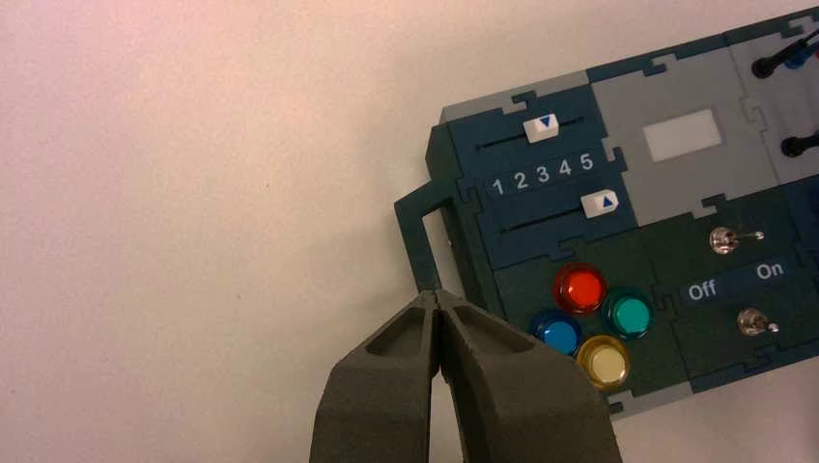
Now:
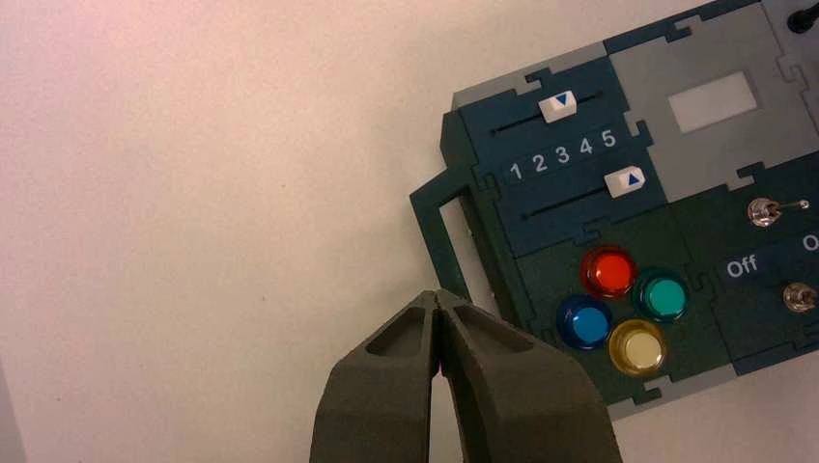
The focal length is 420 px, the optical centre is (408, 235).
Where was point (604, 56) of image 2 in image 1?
[586, 84]
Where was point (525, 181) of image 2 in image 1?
[506, 197]
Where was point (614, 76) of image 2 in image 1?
[595, 104]
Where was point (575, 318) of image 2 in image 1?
[546, 332]
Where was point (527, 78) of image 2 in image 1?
[514, 99]
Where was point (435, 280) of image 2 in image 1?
[413, 288]
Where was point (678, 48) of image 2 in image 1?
[654, 82]
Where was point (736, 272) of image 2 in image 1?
[697, 295]
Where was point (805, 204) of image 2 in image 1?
[761, 236]
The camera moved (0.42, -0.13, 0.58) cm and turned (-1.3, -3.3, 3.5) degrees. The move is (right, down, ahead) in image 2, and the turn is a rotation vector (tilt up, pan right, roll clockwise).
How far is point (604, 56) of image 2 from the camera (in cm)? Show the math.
Match in image 1: (586, 84)
Lens distortion: small
Corrected for the turn = (586, 84) rotated by (1.3, 3.3, -3.5) degrees = (607, 57)
Shift in x = 607 − 604 = 3 px, too small to triangulate
Estimated depth ≈ 25.8 cm
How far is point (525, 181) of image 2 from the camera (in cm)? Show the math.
Match in image 1: (506, 197)
Lens distortion: small
Corrected for the turn = (506, 197) rotated by (1.3, 3.3, -3.5) degrees = (529, 180)
Shift in x = 529 − 525 = 4 px, too small to triangulate
Estimated depth ≈ 25.4 cm
